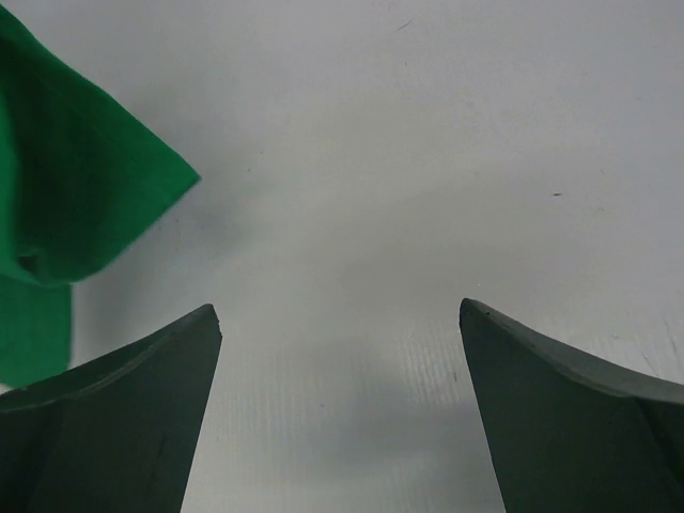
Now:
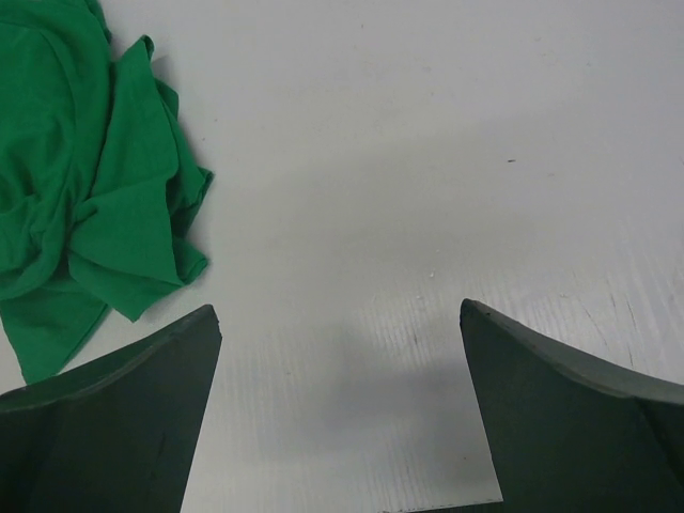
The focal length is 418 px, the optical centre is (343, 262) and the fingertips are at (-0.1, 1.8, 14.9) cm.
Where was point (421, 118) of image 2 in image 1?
[463, 151]
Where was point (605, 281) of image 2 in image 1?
[664, 323]
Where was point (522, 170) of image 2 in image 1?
[569, 204]
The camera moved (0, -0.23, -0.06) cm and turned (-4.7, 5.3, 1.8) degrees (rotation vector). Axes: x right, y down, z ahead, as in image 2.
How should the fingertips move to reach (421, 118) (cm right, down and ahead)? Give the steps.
Same point in image 1: (463, 151)
Lens distortion: small
With the camera's turn undone = (463, 151) rotated by (4.7, -5.3, -1.8) degrees = (421, 113)
Disparity in y = 113 - 118 = -5 px, too small to triangulate
Depth by eye ≈ 26.6 cm
Right of the camera = (x - centre x) * depth / focal length = (421 - 343) * 26.6 / 418 = 5.0 cm
Down from the camera = (y - centre y) * depth / focal length = (118 - 262) * 26.6 / 418 = -9.2 cm
Offset = (right, down, depth) - fingertips = (5.0, -9.2, 26.6) - (-0.1, 1.8, 14.9) = (5.1, -11.0, 11.7) cm
Would the fingertips close on that exact spot? no
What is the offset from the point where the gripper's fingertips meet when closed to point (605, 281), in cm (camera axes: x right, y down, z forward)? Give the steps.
Same point in image 1: (664, 323)
Lens distortion: small
With the camera's turn undone = (664, 323) rotated by (4.7, -5.3, -1.8) degrees = (606, 277)
Disparity in y = 277 - 281 = -4 px, too small to triangulate
Depth by eye ≈ 22.3 cm
Right of the camera = (x - centre x) * depth / focal length = (605 - 343) * 22.3 / 418 = 14.0 cm
Down from the camera = (y - centre y) * depth / focal length = (281 - 262) * 22.3 / 418 = 1.0 cm
Offset = (right, down, depth) - fingertips = (14.0, 1.0, 22.3) - (-0.1, 1.8, 14.9) = (14.1, -0.8, 7.4) cm
Would the fingertips close on that exact spot? no
